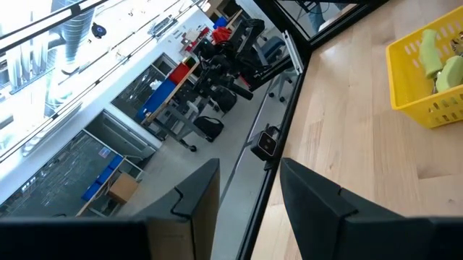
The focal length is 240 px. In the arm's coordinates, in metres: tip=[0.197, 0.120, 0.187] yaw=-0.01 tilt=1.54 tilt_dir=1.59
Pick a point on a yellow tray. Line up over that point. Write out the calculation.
Yellow tray: pixel (427, 80)
Spot straight below the gripper: below the picture
Gap right in the picture ≈ 0.175 m
Gap up in the picture ≈ 0.219 m
Picture right, in the arm's axes = (cos(yaw), sin(yaw)) = (cos(-0.01), sin(-0.01)) = (1.000, -0.010)
Picture up, in the arm's axes = (-sin(yaw), cos(yaw)) = (0.010, 1.000)
Move = gap right · picture right + gap up · picture up = 0.175 · (1.000, -0.010) + 0.219 · (0.010, 1.000) = (0.177, 0.217) m
Goal = tip + move = (0.197, 0.120) + (0.177, 0.217) = (0.374, 0.337) m
Length of the move = √(0.177² + 0.217²) = 0.280 m
Lined up already (within 0.02 m)? 0.280 ≥ 0.02, so no
